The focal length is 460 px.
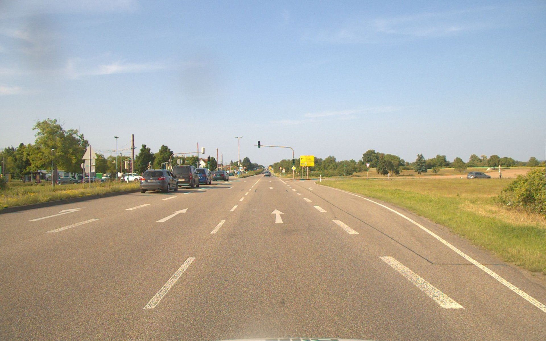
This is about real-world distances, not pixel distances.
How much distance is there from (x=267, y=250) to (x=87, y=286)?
348cm

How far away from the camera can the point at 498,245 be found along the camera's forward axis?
9.22 metres

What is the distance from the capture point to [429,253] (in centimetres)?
854

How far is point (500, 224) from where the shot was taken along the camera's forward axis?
40.1 ft

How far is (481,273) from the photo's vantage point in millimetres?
6888

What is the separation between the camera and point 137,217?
14.4 meters

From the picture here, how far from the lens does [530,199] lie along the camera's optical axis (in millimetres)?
16880

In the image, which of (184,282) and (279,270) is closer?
(184,282)

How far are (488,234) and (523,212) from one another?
544 cm

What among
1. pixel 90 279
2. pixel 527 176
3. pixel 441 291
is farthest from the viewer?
pixel 527 176

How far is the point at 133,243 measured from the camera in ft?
30.8

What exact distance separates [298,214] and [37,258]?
9.22m

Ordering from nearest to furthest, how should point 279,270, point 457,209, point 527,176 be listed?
1. point 279,270
2. point 527,176
3. point 457,209

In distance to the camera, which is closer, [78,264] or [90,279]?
[90,279]

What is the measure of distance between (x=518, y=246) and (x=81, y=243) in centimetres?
869

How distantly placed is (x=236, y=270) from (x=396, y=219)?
8646 millimetres

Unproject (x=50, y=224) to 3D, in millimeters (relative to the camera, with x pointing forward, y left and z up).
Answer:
(12290, 6072, -1444)

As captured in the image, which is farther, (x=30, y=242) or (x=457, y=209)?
(x=457, y=209)

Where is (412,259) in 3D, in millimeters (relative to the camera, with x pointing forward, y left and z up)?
(7919, -2334, -1503)

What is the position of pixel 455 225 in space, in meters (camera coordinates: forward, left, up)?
(12.65, -4.91, -1.52)

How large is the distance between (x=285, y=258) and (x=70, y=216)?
9.45m

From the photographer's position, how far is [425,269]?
7.14 meters

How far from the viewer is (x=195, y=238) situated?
1007 centimetres
